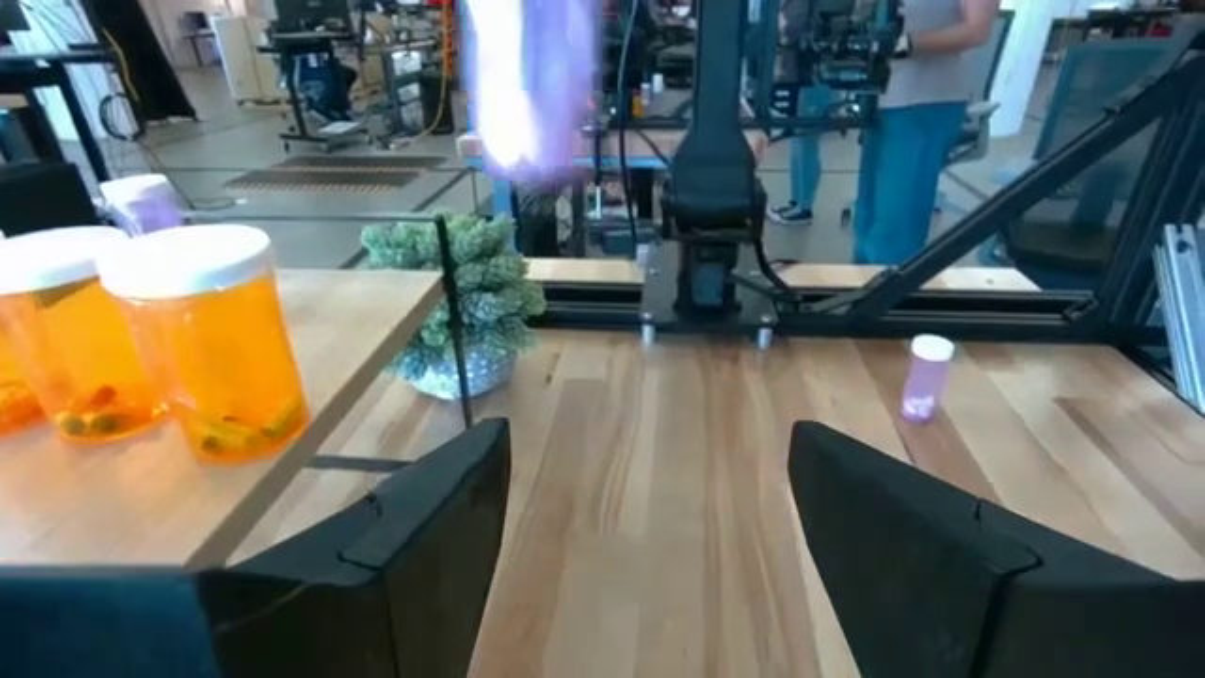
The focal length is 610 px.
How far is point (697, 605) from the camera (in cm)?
32.0
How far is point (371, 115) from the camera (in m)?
5.104
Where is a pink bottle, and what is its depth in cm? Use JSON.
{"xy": [931, 347], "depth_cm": 43.2}
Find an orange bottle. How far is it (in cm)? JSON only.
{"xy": [191, 275], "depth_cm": 17.4}
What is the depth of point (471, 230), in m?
0.442
